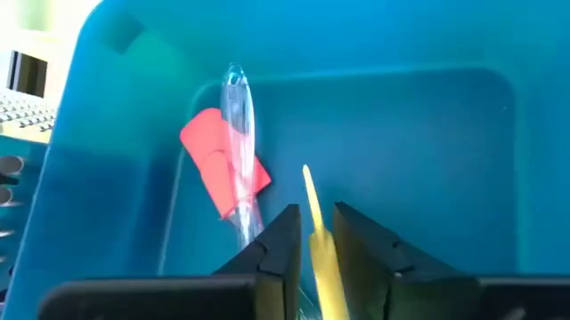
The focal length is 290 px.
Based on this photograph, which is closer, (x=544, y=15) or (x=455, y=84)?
(x=544, y=15)

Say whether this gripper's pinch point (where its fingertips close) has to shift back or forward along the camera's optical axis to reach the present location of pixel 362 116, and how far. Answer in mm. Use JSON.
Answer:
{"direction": "forward", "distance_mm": 23}

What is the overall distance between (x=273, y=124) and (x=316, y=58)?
0.128 ft

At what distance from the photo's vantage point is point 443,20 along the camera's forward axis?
10.2 cm

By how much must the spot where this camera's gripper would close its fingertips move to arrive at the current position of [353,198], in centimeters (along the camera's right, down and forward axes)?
(1.9, -0.3, 1.7)

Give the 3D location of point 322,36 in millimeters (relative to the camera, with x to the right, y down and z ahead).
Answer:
(15, -53, 122)

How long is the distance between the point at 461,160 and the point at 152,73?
0.151 meters

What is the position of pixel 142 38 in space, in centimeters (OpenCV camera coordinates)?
(-7.0, -6.0, 13.8)

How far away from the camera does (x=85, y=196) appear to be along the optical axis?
129 mm

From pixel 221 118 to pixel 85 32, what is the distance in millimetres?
70

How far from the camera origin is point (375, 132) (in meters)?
0.129

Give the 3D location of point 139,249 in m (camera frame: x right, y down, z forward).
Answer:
(-0.078, 0.046, 0.152)

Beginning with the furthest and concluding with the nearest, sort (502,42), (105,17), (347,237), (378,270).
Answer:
1. (105,17)
2. (502,42)
3. (347,237)
4. (378,270)

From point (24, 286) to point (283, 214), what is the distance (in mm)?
106

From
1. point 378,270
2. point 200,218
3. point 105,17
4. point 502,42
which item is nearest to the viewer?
point 378,270

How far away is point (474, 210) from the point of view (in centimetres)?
10.7

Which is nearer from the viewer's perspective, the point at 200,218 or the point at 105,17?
the point at 105,17

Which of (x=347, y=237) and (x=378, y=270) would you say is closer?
(x=378, y=270)

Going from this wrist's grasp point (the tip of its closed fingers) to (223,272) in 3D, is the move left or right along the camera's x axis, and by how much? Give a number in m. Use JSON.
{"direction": "left", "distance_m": 0.023}

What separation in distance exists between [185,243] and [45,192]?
2.69 inches

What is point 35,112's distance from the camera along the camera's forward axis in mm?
133

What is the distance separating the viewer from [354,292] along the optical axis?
8.2 cm

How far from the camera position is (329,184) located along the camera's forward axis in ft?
0.435

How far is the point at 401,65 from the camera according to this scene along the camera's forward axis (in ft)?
0.416

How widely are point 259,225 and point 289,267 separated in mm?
76

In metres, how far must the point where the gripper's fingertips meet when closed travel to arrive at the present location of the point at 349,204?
0.025

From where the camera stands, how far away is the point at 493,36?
0.344ft
